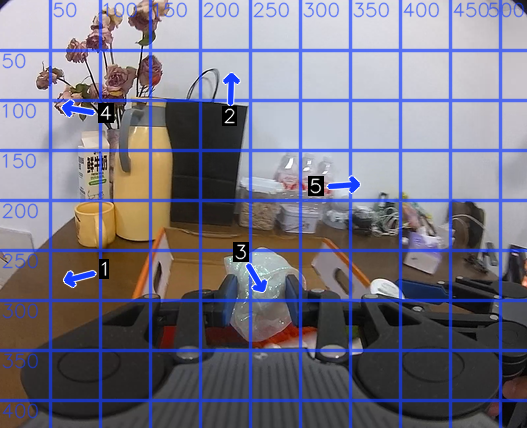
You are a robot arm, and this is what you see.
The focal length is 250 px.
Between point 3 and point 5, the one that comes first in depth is point 3.
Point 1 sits 31.1 centimeters from the camera.
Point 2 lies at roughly 63.0 centimeters from the camera.
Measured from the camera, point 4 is 36.7 centimeters away.
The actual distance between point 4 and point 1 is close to 37.0 centimeters.
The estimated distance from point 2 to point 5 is 56.1 centimeters.
